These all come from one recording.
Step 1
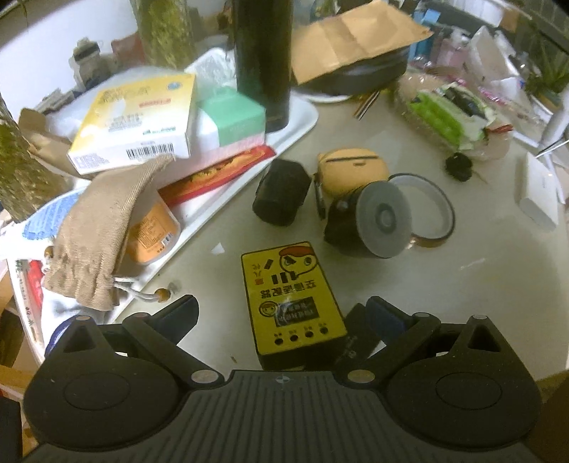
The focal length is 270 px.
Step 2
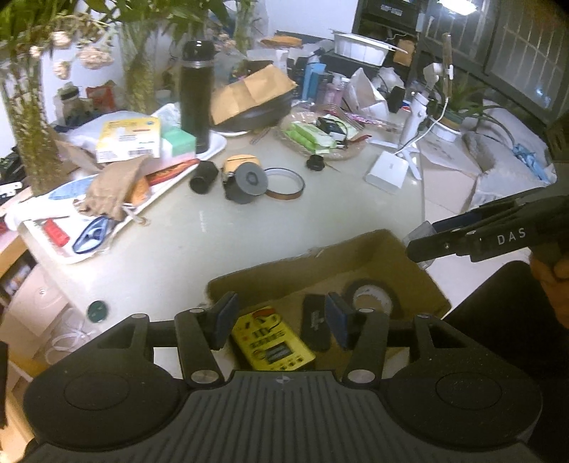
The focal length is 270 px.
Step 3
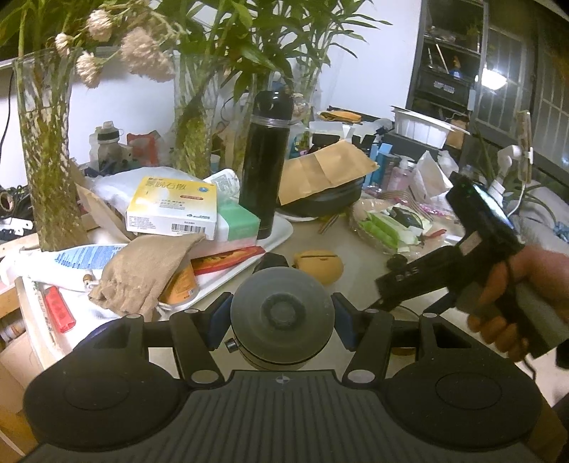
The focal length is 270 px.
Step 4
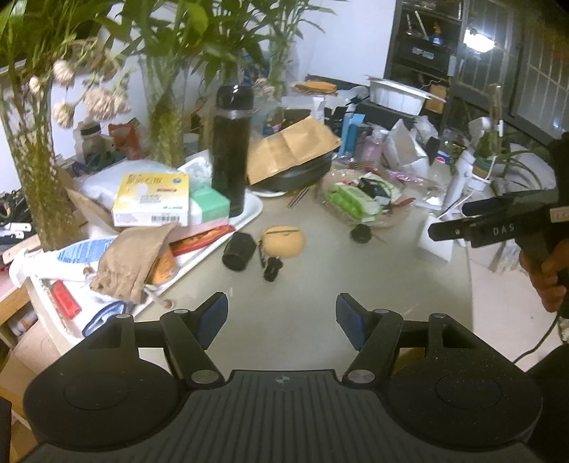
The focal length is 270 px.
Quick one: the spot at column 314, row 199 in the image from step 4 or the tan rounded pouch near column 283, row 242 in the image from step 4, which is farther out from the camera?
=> the spot at column 314, row 199 in the image from step 4
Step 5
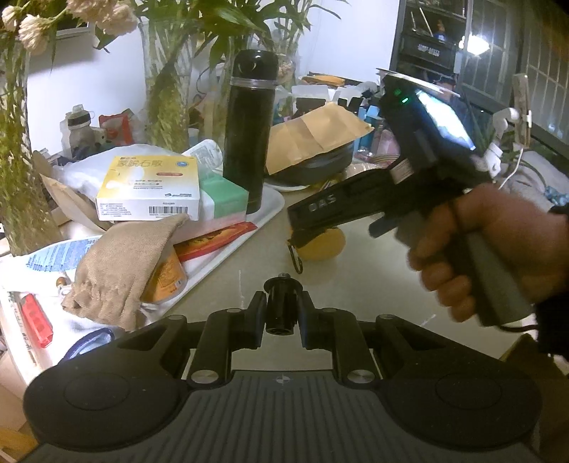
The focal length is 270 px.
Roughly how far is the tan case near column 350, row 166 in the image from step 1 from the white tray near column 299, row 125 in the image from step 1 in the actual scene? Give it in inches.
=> approx. 4.5 inches
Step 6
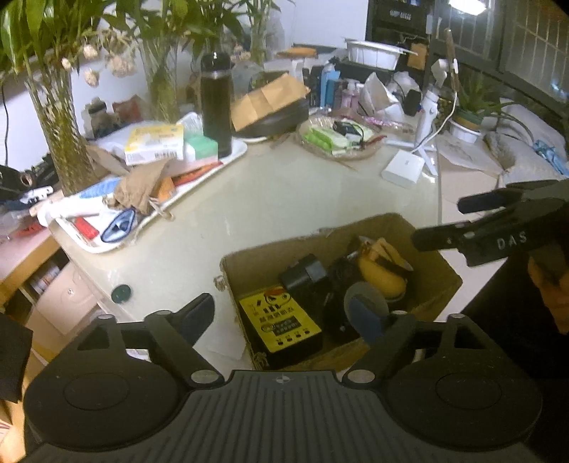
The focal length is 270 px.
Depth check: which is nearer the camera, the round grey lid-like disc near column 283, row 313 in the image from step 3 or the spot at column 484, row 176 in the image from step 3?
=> the round grey lid-like disc near column 283, row 313 in the image from step 3
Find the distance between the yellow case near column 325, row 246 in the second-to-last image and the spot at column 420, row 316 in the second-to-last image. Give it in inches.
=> approx. 5.8 inches
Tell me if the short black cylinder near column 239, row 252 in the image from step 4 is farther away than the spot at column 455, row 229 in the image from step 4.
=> yep
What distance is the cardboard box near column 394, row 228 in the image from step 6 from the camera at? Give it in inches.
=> approx. 13.0 inches
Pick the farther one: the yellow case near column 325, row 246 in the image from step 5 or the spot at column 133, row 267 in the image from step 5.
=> the yellow case near column 325, row 246 in the image from step 5
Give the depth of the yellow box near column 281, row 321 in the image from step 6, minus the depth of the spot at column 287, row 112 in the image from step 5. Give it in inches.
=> -15.1 inches
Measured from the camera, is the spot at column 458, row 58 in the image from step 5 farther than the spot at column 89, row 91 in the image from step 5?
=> yep
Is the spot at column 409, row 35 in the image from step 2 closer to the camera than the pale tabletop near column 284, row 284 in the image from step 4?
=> nope
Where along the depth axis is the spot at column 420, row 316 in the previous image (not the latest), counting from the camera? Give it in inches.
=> approx. 10.9 inches
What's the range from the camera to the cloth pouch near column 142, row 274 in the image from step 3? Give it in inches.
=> approx. 8.9 inches
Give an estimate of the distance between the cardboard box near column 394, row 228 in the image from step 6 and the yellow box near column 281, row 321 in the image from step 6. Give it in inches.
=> approx. 7.8 inches
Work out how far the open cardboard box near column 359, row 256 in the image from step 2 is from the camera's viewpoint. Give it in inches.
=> approx. 13.3 inches
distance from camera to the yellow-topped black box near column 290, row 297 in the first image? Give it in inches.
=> approx. 6.4 inches
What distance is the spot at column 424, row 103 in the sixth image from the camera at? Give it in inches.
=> approx. 22.0 inches
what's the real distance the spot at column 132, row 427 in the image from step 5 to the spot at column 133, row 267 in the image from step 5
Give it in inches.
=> approx. 6.9 inches
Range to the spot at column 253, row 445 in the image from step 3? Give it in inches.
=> approx. 1.5 inches
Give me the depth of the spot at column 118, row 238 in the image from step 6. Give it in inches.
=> approx. 13.1 inches
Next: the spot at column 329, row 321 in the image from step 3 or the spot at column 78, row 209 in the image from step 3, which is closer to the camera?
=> the spot at column 329, row 321 in the image from step 3
